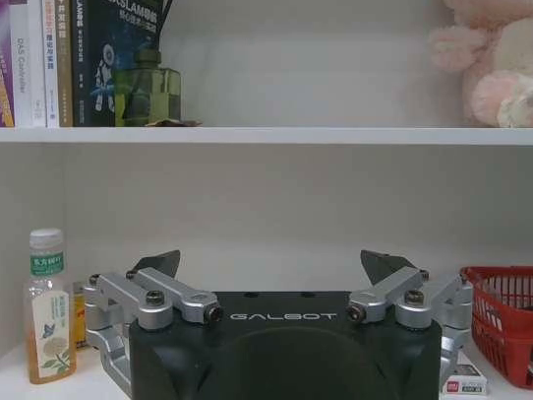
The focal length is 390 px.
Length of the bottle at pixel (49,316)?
20.8 centimetres

